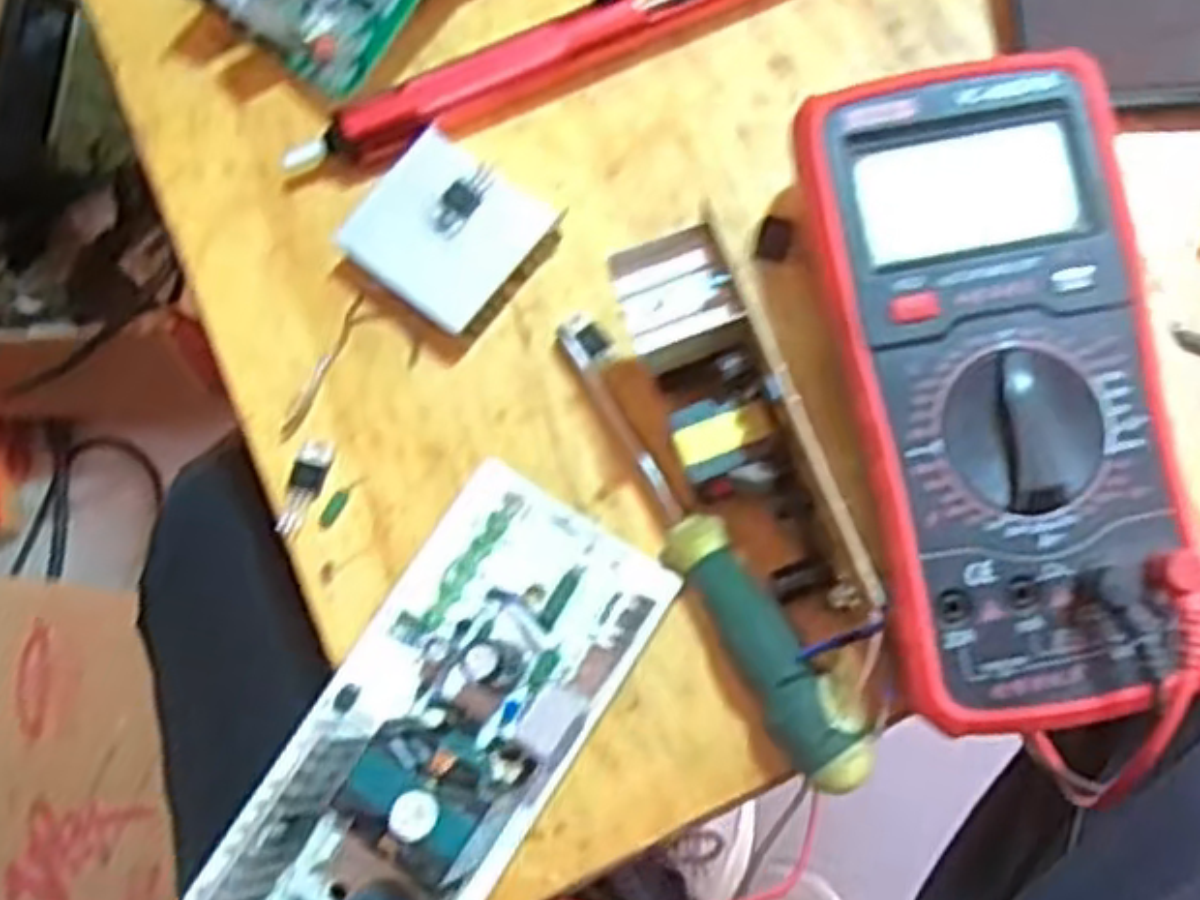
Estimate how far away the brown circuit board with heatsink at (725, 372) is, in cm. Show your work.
Edge pixels: (706, 205), (873, 617)
Actual size ≈ 12.5 cm
Size in pixels = √((873 − 706)² + (617 − 205)²) = 445 px
Focal length ≈ 1190 px
Distance = focal length × actual size ÷ size in pixels = 1190 × 12.5 ÷ 445 = 33.4 cm
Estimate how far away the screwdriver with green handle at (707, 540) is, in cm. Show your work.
Edge pixels: (557, 341), (855, 790)
Actual size ≈ 15.8 cm
Size in pixels = √((855 − 557)² + (790 − 341)²) = 539 px
Distance = focal length × actual size ÷ size in pixels = 1190 × 15.8 ÷ 539 = 34.9 cm
